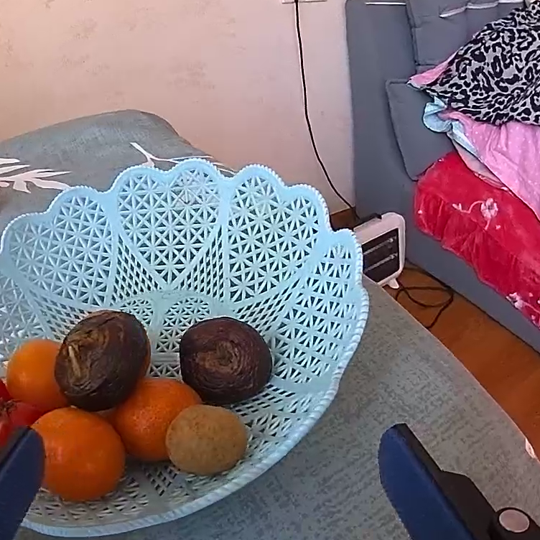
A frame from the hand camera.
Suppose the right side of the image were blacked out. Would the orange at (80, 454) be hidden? no
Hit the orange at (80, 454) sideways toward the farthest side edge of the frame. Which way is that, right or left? right
